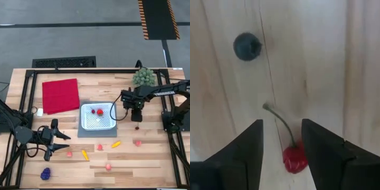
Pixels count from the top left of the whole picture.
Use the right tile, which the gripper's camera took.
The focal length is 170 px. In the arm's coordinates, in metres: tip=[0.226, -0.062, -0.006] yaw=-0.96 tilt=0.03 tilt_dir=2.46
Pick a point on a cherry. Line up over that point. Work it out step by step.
Cherry: pixel (294, 157)
Spot straight below the gripper: (282, 117)
Offset right in the image ≈ 0.008 m
Offset up in the image ≈ -0.025 m
Image right, in the arm's axes = (cos(yaw), sin(yaw)) = (cos(-0.96), sin(-0.96)) = (0.574, -0.819)
Image up, in the arm's axes = (-sin(yaw), cos(yaw)) = (0.819, 0.574)
Move = offset right × image right + offset up × image up = 0.008 × (0.574, -0.819) + (-0.025) × (0.819, 0.574) = (-0.016, -0.021) m
Target = tip + move = (0.226, -0.062) + (-0.016, -0.021) = (0.210, -0.083) m
Length of the move = √((-0.016)² + (-0.021)²) = 0.026 m
Lined up before the move (within 0.02 m)? 0.026 ≥ 0.02, so no
